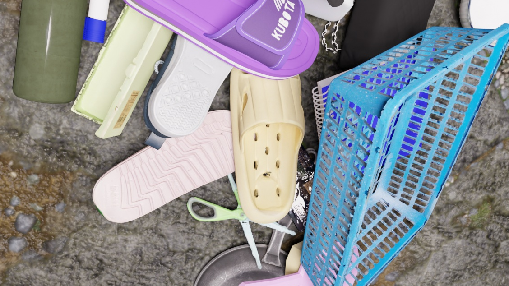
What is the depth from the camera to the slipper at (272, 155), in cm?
57.3
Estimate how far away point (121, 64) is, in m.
0.506
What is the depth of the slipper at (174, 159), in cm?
58.9
